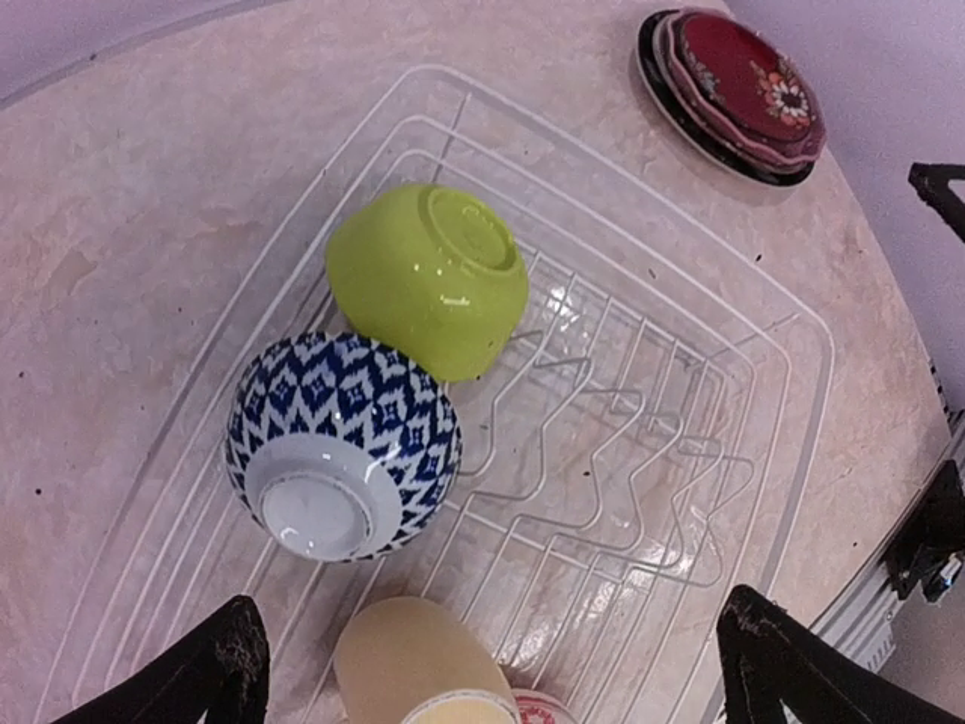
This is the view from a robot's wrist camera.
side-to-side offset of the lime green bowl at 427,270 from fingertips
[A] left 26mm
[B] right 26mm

[A] left 26mm

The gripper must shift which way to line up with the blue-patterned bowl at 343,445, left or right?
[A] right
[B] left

[B] left

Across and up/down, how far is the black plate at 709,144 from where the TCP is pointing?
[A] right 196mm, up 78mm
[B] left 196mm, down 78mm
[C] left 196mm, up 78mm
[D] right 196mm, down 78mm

[A] right 196mm, up 78mm

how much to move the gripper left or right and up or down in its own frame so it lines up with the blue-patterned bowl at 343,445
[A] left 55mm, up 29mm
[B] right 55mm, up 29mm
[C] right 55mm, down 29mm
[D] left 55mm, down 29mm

[D] left 55mm, down 29mm

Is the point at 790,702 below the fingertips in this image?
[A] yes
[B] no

[A] yes

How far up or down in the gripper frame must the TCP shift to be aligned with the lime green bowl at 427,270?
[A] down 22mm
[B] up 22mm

[B] up 22mm

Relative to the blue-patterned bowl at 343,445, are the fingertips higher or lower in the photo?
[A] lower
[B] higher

[A] lower

